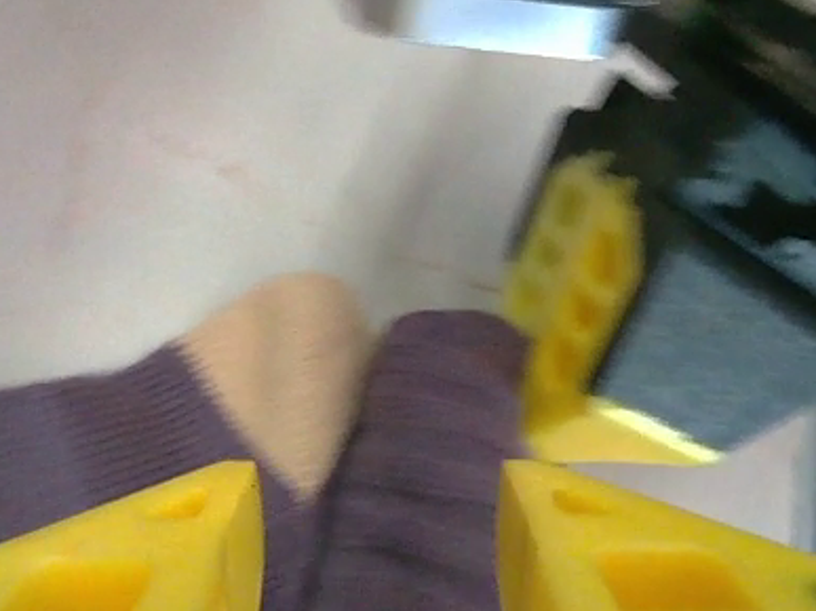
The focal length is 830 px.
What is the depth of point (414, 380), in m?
0.172
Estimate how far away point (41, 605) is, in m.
0.069
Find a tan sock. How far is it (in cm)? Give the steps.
Pixel: (283, 357)
Edge pixels: (247, 296), (346, 435)
Apparent size = sqrt((346 - 247)^2 + (435 - 296)^2) = 171 px
Actual size ≈ 3.8 cm
Depth = focal length * actual size / apparent size = 830 * 3.8 / 171 = 18.4 cm
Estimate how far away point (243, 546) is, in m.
0.081
